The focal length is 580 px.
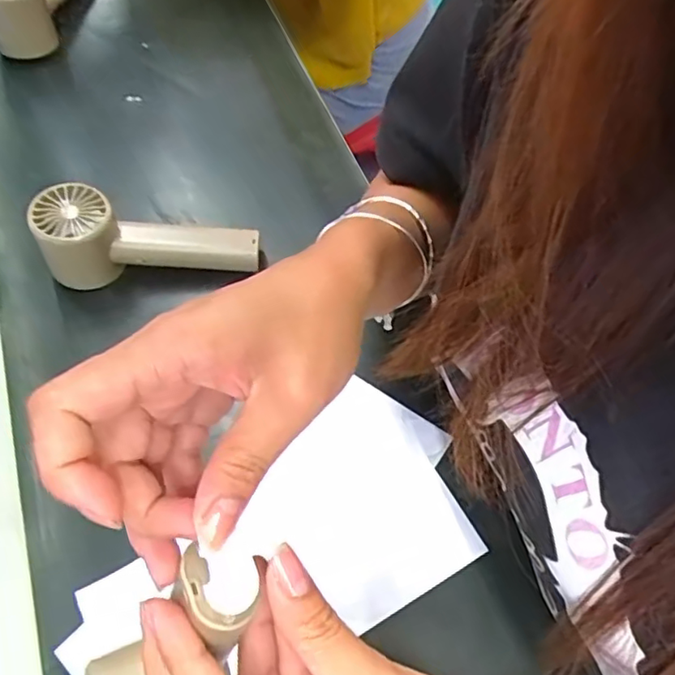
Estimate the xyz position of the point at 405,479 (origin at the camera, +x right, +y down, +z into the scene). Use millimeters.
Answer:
(44, 92, 378)

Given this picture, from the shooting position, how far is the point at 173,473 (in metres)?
0.225

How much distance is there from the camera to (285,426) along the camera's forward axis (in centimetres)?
19.3

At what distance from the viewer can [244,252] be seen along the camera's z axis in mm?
440

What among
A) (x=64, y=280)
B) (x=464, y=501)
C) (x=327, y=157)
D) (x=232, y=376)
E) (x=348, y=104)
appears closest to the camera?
(x=232, y=376)

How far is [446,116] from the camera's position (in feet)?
1.049

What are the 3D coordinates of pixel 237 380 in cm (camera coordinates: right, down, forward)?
(-3.3, 1.5, 19.4)

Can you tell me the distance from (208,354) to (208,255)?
26.7 cm

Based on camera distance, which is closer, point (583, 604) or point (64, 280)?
point (583, 604)

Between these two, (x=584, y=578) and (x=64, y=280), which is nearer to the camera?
(x=584, y=578)

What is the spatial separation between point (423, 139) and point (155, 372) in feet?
0.708

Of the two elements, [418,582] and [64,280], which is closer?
[418,582]

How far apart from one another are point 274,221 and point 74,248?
19.9cm

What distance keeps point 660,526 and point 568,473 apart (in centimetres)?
3.7

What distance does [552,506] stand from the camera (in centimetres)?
22.5

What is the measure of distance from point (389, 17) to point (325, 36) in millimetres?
129

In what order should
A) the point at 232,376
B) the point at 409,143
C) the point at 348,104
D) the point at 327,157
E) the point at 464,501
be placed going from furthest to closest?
the point at 348,104
the point at 327,157
the point at 464,501
the point at 409,143
the point at 232,376

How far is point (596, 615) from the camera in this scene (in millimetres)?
205

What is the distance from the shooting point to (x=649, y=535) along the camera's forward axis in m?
0.192

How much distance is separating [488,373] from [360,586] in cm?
17.3

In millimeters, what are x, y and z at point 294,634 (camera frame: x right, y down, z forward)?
(-15, 99, 194)

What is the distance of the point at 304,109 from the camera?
51.5cm

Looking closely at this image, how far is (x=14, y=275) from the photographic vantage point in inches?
18.14
